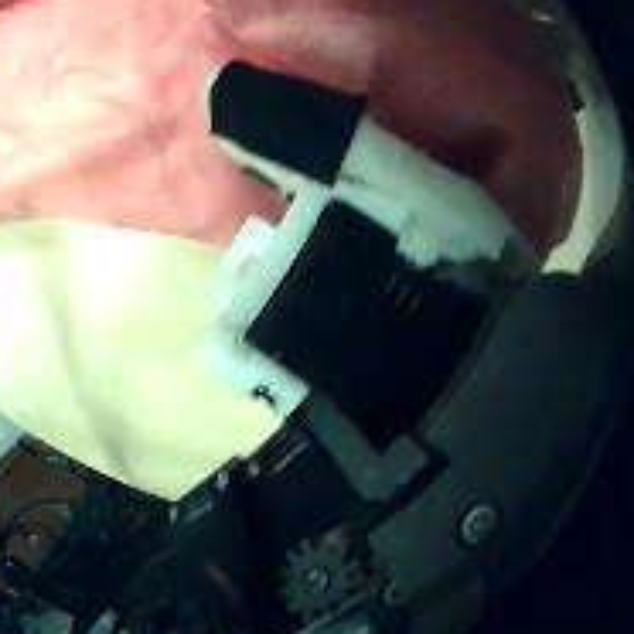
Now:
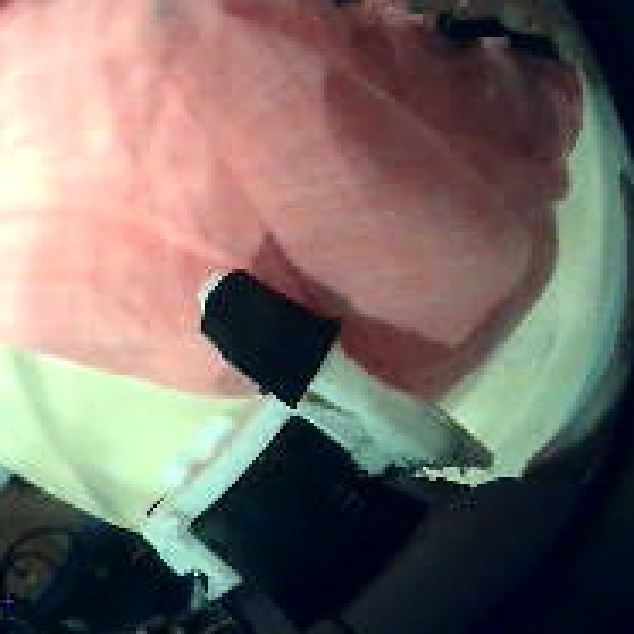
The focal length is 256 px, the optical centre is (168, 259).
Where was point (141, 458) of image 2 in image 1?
[154, 394]
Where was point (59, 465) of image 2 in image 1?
[71, 414]
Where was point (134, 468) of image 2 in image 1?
[146, 408]
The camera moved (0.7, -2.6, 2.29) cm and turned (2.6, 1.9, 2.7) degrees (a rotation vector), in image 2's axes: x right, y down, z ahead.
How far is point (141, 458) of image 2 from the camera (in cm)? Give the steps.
Match in image 1: (154, 394)
Lens distortion: too large to triangulate
Depth ≈ 14.0 cm
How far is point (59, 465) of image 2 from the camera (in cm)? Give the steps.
Match in image 1: (71, 414)
Lens distortion: too large to triangulate
Depth ≈ 19.0 cm
